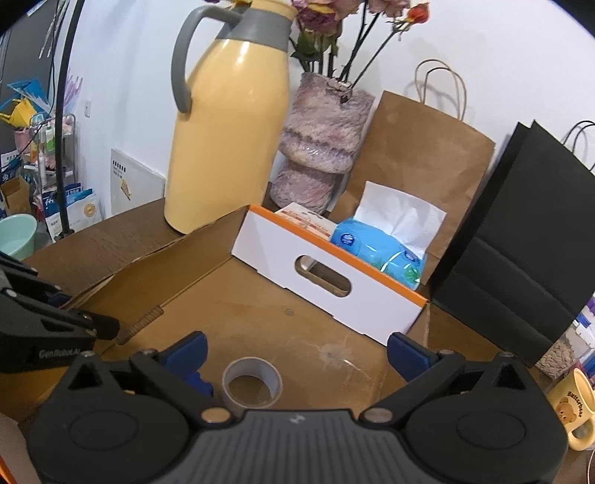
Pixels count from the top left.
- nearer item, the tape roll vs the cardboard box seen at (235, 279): the tape roll
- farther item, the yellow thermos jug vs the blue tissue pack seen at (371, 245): the blue tissue pack
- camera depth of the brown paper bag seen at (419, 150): 38 centimeters
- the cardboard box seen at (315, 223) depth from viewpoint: 42 centimeters
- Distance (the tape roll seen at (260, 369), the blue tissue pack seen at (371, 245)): 22 centimeters
